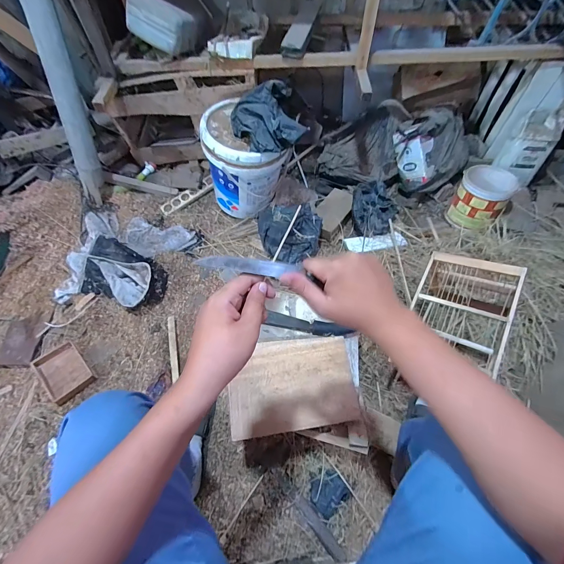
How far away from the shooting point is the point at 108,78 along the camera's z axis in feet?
3.351

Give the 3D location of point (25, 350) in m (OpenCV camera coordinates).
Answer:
(-0.790, 0.210, 0.898)

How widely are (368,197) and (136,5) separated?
0.959 meters

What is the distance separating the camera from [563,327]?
0.836 m

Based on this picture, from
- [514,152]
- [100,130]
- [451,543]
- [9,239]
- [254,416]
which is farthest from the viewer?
[100,130]

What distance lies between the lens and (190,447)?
698 millimetres

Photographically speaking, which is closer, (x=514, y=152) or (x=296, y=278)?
(x=296, y=278)

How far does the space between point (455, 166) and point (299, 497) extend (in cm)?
129.5

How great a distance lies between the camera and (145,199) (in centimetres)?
126.7

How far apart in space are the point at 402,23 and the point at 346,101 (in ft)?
1.200

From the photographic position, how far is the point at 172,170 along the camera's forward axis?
1.340 metres

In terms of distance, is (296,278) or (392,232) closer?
(296,278)

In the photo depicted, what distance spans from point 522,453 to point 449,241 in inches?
35.94

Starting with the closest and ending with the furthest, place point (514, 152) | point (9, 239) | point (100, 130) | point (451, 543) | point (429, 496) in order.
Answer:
point (451, 543) < point (429, 496) < point (9, 239) < point (514, 152) < point (100, 130)

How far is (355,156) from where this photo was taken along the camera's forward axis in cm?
126.5

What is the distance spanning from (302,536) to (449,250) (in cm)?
93.4

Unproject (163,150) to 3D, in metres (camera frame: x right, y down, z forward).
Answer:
(-0.532, -0.590, 1.307)

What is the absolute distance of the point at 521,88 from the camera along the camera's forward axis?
1079 millimetres

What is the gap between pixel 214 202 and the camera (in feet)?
4.191

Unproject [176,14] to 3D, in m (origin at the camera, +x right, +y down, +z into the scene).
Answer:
(-0.325, -0.828, 0.901)

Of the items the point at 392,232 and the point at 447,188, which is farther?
the point at 447,188

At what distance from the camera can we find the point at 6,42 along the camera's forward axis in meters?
1.335

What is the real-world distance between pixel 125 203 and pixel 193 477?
106.9 cm
